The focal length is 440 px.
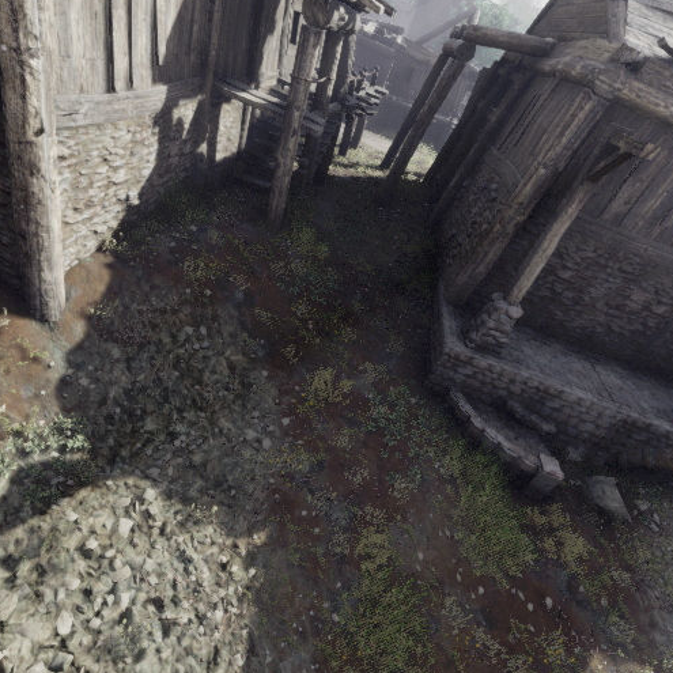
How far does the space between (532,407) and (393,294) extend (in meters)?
4.41

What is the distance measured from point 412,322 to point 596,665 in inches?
284

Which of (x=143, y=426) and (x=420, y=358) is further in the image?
(x=420, y=358)

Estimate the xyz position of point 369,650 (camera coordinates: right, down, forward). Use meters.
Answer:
(0.40, 4.06, 5.86)

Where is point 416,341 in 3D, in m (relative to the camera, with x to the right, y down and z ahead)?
(1.97, 0.11, 11.02)

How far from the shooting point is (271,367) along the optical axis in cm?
893

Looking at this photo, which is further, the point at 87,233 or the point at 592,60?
the point at 592,60

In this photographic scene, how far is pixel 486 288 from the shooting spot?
11150 millimetres

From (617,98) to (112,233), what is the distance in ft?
33.2

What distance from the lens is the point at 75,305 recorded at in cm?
693

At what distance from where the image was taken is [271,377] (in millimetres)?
8826

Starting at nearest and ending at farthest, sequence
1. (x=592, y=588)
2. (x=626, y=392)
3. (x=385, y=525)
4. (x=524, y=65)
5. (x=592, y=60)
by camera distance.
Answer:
(x=385, y=525) → (x=592, y=588) → (x=592, y=60) → (x=626, y=392) → (x=524, y=65)

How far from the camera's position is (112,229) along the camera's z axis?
25.7 feet

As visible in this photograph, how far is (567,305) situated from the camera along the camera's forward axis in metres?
11.2

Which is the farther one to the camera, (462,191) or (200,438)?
(462,191)

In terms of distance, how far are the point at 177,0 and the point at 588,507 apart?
12.4 metres

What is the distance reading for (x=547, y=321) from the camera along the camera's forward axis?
37.9 feet

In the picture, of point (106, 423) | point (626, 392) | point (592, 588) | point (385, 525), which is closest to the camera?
point (106, 423)

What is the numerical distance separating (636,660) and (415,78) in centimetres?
2966

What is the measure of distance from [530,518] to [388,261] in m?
7.43

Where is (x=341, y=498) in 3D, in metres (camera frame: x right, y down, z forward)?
(0.07, 2.77, 7.65)

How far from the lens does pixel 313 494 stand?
7.55 meters

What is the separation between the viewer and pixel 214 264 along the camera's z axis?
28.8ft
